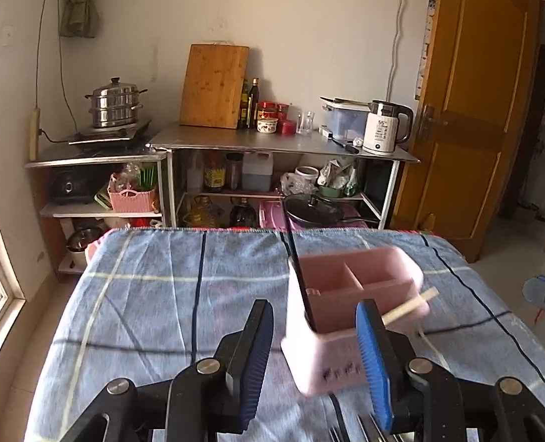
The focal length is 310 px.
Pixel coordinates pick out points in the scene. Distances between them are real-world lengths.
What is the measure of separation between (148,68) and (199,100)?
0.358m

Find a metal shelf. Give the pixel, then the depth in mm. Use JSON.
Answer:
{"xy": [279, 143], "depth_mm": 1335}

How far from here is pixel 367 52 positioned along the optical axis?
1462mm

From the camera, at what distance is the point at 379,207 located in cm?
151.6

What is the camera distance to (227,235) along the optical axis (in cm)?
62.1

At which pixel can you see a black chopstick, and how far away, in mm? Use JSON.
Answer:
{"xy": [304, 296], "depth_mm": 287}

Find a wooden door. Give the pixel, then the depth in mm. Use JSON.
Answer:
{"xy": [470, 104], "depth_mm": 1278}

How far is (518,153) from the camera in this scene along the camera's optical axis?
7.663 feet

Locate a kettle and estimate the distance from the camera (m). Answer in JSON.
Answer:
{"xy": [384, 125], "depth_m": 1.222}

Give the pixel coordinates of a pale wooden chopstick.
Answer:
(410, 305)

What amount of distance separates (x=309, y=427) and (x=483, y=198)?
1.847 meters

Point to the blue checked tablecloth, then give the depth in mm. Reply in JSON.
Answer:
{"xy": [145, 303], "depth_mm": 433}

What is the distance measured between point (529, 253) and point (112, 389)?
3.021 metres

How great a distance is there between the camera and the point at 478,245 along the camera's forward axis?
68.97 inches

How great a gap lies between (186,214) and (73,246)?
0.651 m

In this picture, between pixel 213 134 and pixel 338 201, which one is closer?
pixel 213 134

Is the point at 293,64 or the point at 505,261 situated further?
the point at 505,261

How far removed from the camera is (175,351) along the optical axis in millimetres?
361

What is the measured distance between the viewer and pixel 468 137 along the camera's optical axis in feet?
4.500

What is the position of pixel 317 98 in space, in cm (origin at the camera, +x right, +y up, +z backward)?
(22.9, 66.9, -157.0)

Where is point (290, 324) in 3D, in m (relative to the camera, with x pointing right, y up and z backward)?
(0.020, -0.121, -0.346)

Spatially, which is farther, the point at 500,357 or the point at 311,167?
the point at 311,167

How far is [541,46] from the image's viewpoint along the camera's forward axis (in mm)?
1773
